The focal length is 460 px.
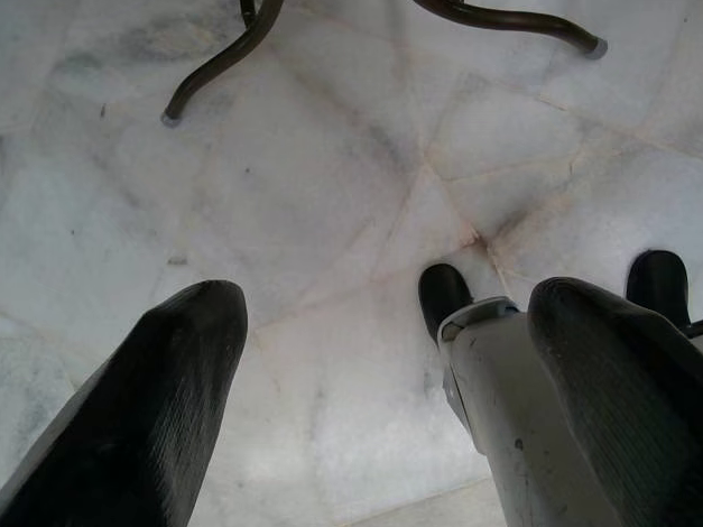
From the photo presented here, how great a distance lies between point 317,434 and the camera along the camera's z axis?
2.214 feet

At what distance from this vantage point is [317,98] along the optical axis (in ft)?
2.24

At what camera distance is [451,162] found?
653 mm

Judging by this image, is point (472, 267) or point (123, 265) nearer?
point (472, 267)

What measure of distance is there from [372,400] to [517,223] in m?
0.33

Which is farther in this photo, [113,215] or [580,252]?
[113,215]

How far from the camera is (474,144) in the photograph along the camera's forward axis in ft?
2.13

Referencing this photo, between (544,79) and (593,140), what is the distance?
0.365ft

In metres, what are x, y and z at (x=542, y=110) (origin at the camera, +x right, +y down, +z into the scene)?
(0.269, -0.217, 0.638)

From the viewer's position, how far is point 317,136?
0.68m

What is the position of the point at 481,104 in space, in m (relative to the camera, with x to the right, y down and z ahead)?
(0.186, -0.227, 0.649)

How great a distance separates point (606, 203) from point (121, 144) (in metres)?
0.74

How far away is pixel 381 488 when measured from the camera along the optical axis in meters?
0.66

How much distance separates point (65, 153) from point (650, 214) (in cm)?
90.0

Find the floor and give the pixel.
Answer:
[329, 164]

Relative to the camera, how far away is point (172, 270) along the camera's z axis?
711 millimetres

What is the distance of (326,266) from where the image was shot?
0.68 metres
